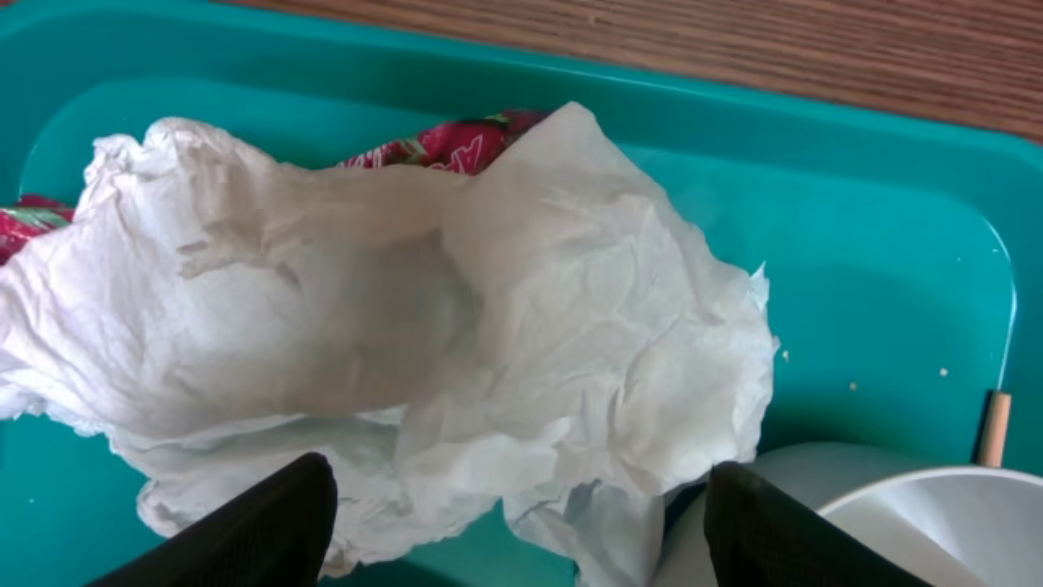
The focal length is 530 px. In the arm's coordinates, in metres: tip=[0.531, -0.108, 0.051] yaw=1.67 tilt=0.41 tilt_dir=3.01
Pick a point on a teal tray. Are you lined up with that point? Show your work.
Teal tray: pixel (882, 204)
Going straight down, the gripper lands at: (513, 460)
Error right in the picture ≈ 0.107 m
Error up in the picture ≈ 0.057 m
Picture right, in the arm's axes = (cos(yaw), sin(yaw)) = (cos(1.67), sin(1.67)) = (-0.099, 0.995)
Picture up, in the arm's axes = (-sin(yaw), cos(yaw)) = (-0.995, -0.099)
Move = error right × picture right + error up × picture up = 0.107 × (-0.099, 0.995) + 0.057 × (-0.995, -0.099) = (-0.067, 0.101) m
New position = tip + move = (0.531, -0.108) + (-0.067, 0.101) = (0.464, -0.007) m
Distance to move = √((-0.067)² + 0.101²) = 0.121 m
Lined up (within 0.02 m)? 0.121 ≥ 0.02, so no
